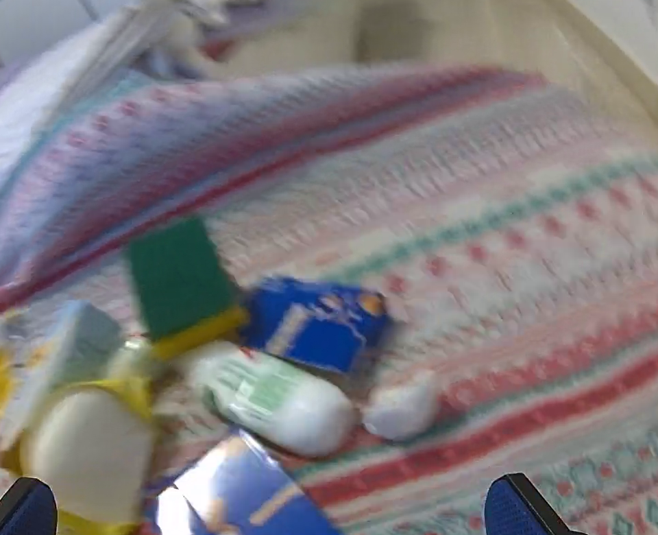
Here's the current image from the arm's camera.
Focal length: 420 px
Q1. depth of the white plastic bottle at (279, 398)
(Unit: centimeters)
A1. 26.0 cm

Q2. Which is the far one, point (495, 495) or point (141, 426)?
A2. point (141, 426)

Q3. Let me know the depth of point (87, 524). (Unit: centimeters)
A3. 22.9 cm

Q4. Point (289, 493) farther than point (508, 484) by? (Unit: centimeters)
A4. 13.4 cm

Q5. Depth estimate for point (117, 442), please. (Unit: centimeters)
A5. 26.0 cm

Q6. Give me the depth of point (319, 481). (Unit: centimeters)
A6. 24.9 cm

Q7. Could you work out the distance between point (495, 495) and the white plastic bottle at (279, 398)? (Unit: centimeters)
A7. 17.9 cm

